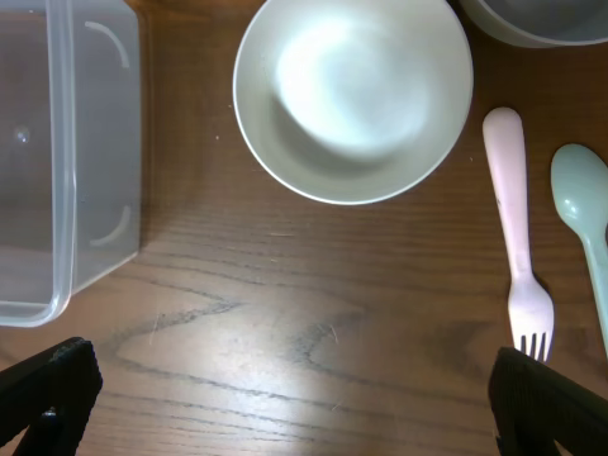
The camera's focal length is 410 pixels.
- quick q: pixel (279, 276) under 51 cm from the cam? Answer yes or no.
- yes
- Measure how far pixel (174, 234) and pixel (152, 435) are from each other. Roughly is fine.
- roughly 0.15 m
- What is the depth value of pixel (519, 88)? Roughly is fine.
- It's about 0.24 m away.
